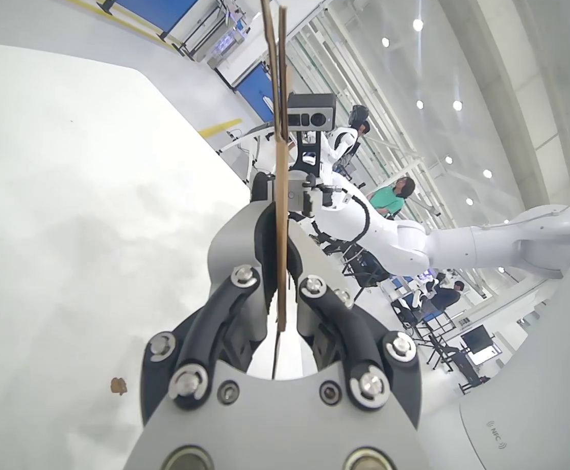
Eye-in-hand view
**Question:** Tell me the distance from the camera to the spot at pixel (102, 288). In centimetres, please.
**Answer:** 20.7 centimeters

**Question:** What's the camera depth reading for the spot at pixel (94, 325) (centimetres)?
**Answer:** 18.6 centimeters

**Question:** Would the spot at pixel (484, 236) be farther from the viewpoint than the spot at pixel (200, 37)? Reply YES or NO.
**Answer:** NO

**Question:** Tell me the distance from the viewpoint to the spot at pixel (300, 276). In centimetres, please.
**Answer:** 9.3 centimeters

